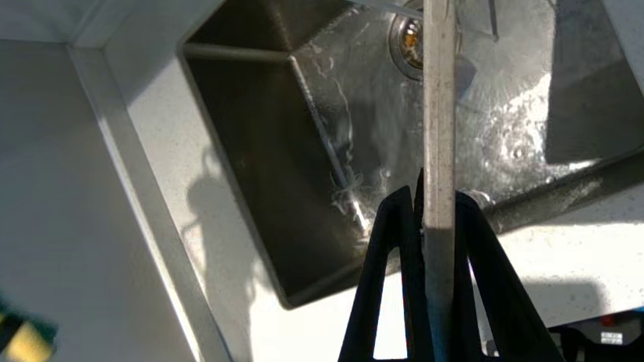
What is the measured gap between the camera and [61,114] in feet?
2.859

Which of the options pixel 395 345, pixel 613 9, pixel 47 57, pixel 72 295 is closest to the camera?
pixel 613 9

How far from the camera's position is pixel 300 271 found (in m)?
0.766

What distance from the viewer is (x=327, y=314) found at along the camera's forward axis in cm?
65.1

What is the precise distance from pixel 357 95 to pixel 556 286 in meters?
0.482

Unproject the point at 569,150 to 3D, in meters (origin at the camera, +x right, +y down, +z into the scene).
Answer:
(0.311, -0.039, 0.605)

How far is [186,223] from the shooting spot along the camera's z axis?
0.865 metres

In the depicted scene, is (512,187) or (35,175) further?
(35,175)

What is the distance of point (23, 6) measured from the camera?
79.5 cm

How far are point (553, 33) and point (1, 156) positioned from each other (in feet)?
2.543

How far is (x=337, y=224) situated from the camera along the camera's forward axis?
0.845m

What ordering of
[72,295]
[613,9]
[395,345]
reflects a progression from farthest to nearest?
[72,295]
[395,345]
[613,9]

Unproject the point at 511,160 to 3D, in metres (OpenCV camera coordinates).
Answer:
(0.257, -0.028, 0.664)

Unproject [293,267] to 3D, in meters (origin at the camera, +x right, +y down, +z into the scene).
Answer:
(-0.041, 0.132, 0.761)

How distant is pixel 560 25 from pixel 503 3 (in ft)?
0.267

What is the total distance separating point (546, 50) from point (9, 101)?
77.8cm

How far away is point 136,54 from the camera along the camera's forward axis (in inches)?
34.00

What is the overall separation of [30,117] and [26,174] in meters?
0.101

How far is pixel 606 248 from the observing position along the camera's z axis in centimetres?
39.9

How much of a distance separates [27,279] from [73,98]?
0.324m

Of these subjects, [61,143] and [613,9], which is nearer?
[613,9]

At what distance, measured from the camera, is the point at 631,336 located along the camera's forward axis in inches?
37.80

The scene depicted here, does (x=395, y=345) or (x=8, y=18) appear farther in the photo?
(x=8, y=18)
